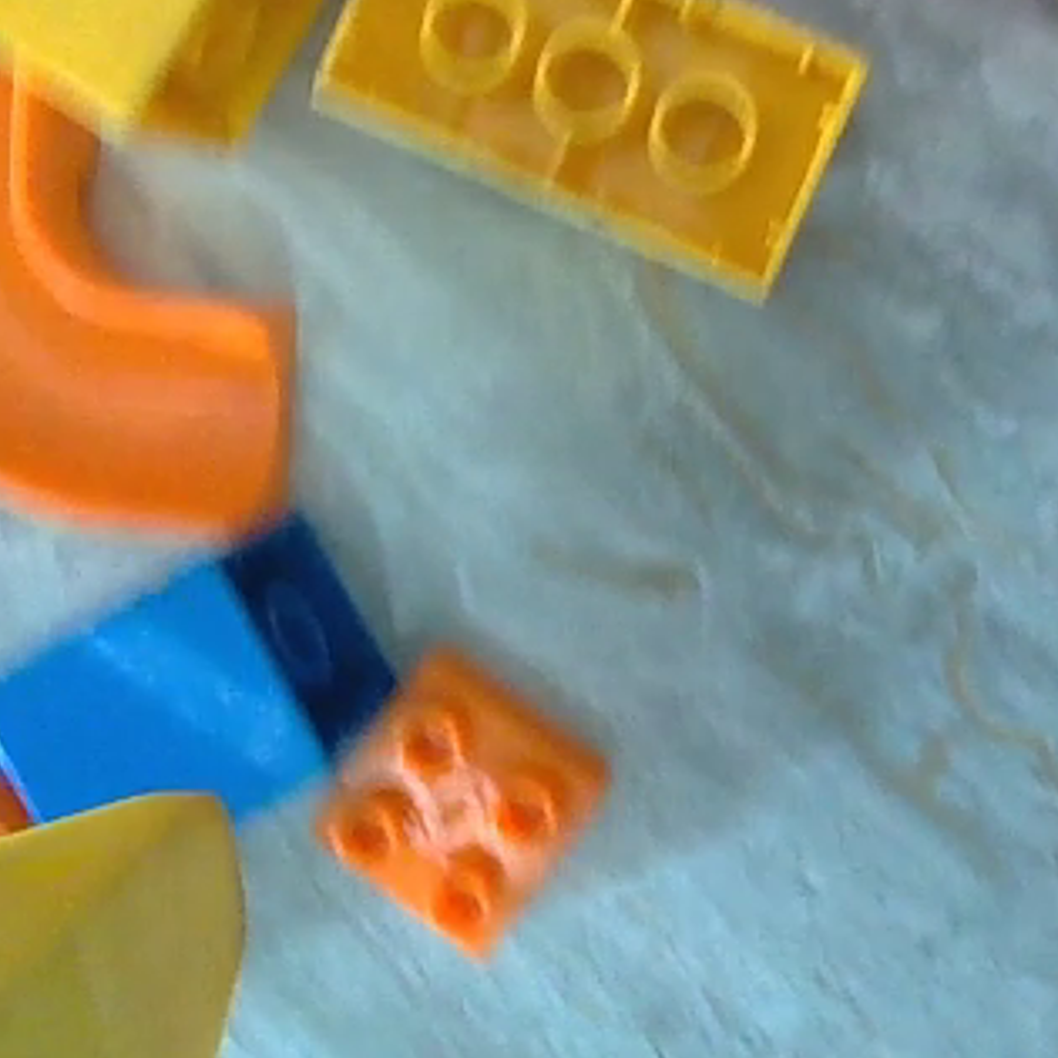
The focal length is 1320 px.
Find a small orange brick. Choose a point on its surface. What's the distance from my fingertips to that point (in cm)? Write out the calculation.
Where the fingertips would meet: at (691, 850), depth ≈ 9.3 cm
Small orange brick: at (465, 790), depth ≈ 18.4 cm
Ahead = object depth - fingertip depth = 18.4 - 9.3 = 9.1 cm
Right of the fingertips ≈ -3.1 cm
Down from the fingertips ≈ 2.6 cm
Total distance = √(ahead² + right² + down²) = √(9.1² + (-3.1)² + 2.6²) = 10.0 cm
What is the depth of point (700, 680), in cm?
19.1
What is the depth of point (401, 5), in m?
0.167
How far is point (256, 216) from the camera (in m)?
0.192
